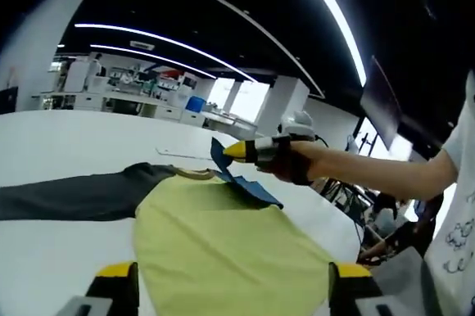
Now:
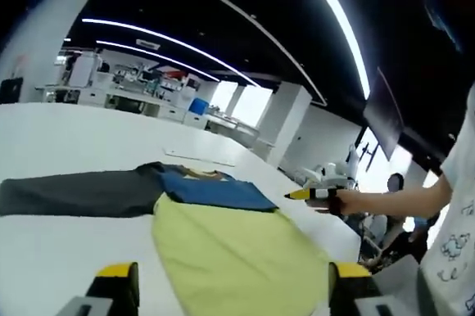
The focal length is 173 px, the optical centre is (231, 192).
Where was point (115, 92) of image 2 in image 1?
[111, 95]
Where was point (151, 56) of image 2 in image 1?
[147, 56]
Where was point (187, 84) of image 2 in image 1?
[184, 83]
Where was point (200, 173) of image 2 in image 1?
[190, 173]
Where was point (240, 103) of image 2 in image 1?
[237, 99]
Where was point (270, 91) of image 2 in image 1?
[267, 85]
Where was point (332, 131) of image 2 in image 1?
[332, 123]
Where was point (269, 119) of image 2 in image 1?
[267, 114]
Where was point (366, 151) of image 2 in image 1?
[365, 142]
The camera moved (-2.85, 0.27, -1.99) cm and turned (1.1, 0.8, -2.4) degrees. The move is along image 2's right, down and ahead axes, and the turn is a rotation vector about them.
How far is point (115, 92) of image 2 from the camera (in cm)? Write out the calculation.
Same point in image 1: (111, 95)
Lens distortion: too large to triangulate
Estimated depth: about 162.0 cm
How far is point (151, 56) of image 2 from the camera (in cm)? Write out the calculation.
Same point in image 1: (147, 56)
Lens distortion: too large to triangulate
Estimated depth: about 456.3 cm
